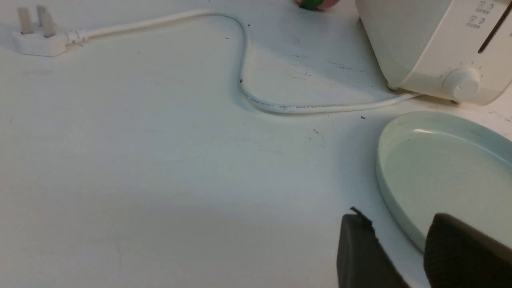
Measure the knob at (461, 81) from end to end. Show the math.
Real size ~ 3.2 cm
Edge pixels: (461, 68), (461, 100)
Size in pixels = 100 - 68 = 32 px
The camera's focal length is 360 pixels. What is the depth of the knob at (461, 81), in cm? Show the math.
Distance = focal length * real size / size in pixels = 360 * 3.2 / 32 = 36.0 cm
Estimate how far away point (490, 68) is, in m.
0.351
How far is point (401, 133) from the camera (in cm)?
32.1
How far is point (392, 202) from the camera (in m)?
0.251
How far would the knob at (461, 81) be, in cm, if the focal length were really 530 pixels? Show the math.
Distance = focal length * real size / size in pixels = 530 * 3.2 / 32 = 53.0 cm
